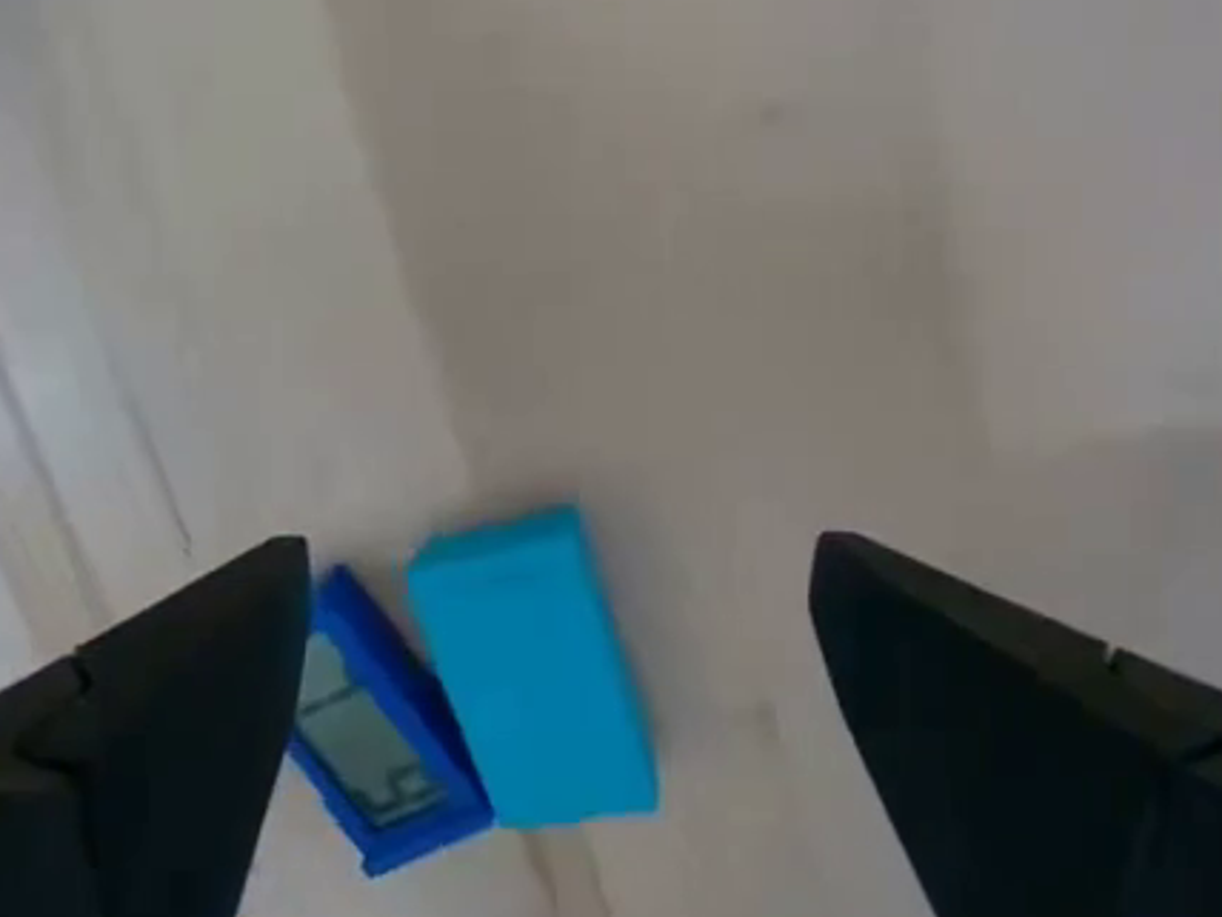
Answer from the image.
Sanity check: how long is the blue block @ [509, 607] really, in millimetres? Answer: around 63 millimetres
